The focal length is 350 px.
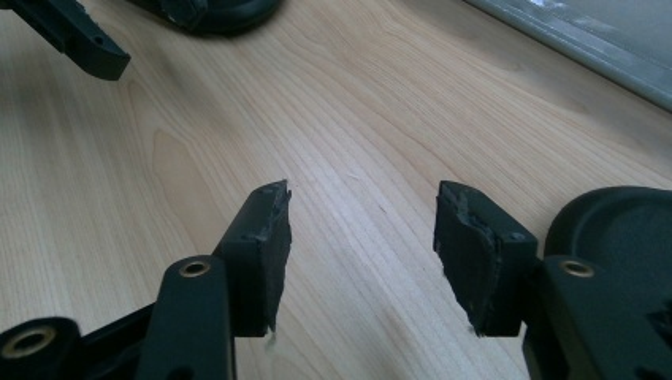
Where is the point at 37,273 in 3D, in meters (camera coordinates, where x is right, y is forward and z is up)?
(-0.152, 0.174, -0.043)

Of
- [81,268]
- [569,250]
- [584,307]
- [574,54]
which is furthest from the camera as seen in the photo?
[574,54]

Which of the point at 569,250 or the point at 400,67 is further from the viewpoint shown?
the point at 400,67

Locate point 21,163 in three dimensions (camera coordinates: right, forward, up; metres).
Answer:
(-0.195, 0.213, 0.016)

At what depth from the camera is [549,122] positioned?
20.6cm

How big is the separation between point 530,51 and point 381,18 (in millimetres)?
111

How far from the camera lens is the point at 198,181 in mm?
198

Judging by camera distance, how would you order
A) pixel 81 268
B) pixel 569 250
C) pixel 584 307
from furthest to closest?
pixel 81 268 → pixel 569 250 → pixel 584 307

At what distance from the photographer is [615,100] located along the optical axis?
8.34 inches

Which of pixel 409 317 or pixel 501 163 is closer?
pixel 409 317

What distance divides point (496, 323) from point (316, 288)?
0.098 meters

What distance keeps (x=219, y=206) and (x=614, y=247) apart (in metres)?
0.186

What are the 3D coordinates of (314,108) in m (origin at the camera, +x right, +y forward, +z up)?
(-0.013, 0.223, 0.052)

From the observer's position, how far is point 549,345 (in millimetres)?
65

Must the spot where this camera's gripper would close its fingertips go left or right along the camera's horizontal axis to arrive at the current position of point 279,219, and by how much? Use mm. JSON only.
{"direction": "left", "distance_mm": 23}

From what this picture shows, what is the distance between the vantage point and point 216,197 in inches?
7.54

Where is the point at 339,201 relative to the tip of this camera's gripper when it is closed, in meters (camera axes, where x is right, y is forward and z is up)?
(-0.006, 0.073, 0.000)

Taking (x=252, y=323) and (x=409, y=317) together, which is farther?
(x=409, y=317)

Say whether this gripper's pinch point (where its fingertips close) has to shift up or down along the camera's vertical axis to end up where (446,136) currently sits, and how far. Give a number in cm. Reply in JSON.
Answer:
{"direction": "up", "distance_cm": 3.8}

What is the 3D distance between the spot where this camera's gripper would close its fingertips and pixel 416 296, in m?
0.068

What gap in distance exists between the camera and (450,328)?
0.149 m

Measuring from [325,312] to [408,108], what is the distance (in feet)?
0.439

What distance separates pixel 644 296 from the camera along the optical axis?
5.29 inches

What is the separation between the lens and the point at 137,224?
0.609 feet

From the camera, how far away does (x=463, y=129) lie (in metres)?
0.207

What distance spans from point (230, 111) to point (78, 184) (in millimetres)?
99
